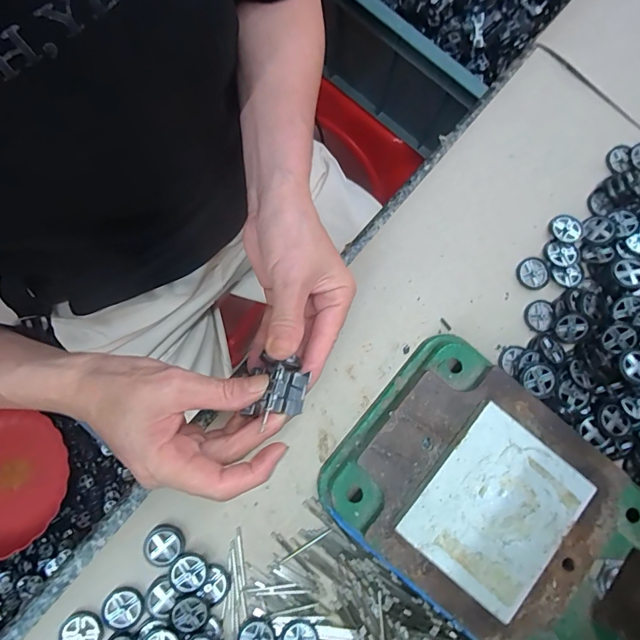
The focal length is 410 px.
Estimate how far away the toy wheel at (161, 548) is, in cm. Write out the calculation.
Edges: (164, 523), (164, 567)
True size ≈ 3.2 cm
Apparent size = 567 − 523 = 44 px
Depth = focal length × true size / apparent size = 410 × 3.2 / 44 = 29.8 cm
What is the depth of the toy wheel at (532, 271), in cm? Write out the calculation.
Edges: (515, 273), (548, 273)
True size ≈ 2.8 cm
Apparent size = 548 − 515 = 33 px
Depth = focal length × true size / apparent size = 410 × 2.8 / 33 = 34.8 cm
